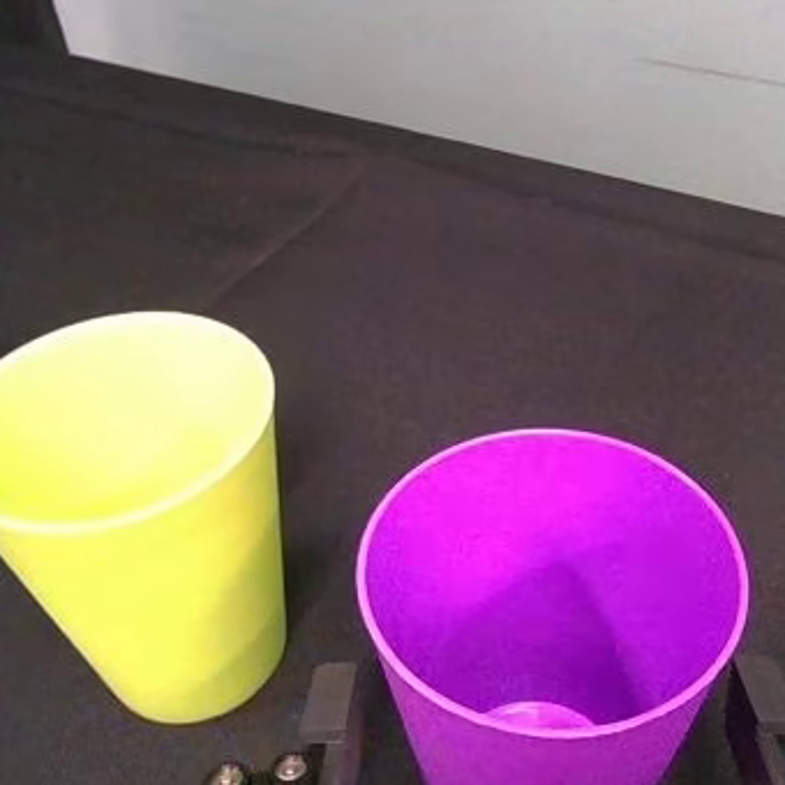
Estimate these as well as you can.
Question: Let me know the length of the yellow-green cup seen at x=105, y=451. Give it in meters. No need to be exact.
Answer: ~0.09m

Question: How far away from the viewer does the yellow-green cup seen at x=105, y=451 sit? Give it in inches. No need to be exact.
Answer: ~8in

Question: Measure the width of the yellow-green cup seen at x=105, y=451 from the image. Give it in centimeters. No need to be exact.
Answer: ~6cm

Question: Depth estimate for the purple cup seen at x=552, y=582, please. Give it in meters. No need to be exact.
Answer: ~0.19m

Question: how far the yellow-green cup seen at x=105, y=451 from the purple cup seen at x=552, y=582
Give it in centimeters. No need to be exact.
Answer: ~11cm

